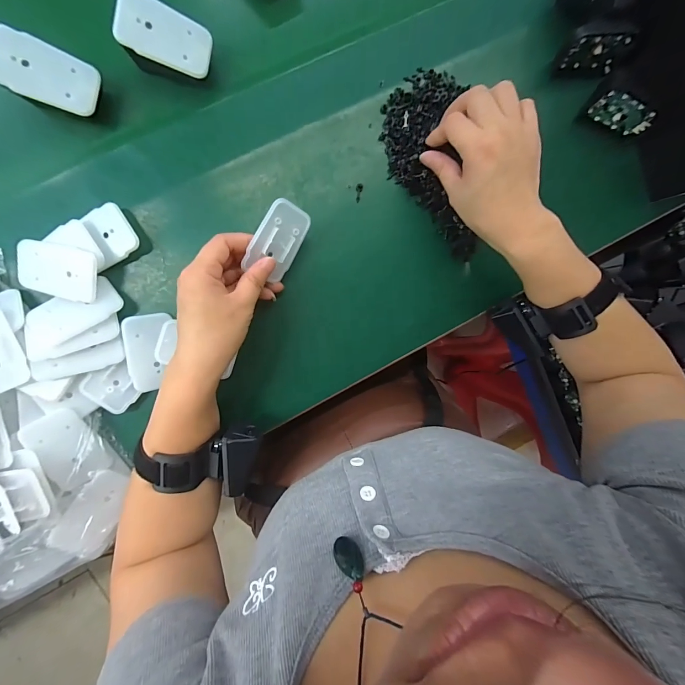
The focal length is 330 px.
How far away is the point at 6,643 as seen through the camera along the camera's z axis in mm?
960

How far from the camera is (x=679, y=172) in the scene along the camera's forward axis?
34.0 centimetres

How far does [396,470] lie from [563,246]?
0.767ft

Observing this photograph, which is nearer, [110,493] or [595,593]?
[595,593]

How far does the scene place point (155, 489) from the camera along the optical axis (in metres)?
0.265

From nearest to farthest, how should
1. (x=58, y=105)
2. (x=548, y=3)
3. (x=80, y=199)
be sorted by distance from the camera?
1. (x=58, y=105)
2. (x=80, y=199)
3. (x=548, y=3)

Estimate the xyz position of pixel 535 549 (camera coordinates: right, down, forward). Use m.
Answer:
(0.103, 0.111, 0.176)

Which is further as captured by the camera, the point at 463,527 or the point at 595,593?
the point at 463,527

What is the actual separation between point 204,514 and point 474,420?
2.797 ft

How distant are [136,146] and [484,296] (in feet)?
1.231

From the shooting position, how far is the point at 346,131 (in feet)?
1.064

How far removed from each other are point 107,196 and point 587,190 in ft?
1.727

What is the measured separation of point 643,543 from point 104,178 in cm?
47.7

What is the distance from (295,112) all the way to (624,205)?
394 mm

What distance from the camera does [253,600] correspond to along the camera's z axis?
218mm

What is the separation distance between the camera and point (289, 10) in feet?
1.057

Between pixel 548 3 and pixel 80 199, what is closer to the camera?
pixel 80 199

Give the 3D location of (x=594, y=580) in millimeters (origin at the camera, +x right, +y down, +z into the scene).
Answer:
(120, 113, 157)

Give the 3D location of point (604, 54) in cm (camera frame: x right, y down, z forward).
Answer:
(26.2, -28.7, 32.9)

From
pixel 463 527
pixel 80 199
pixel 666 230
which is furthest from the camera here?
pixel 666 230

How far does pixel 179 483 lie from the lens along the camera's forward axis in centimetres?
26.6

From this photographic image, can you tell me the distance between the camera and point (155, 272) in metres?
0.313

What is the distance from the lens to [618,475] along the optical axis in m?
0.216
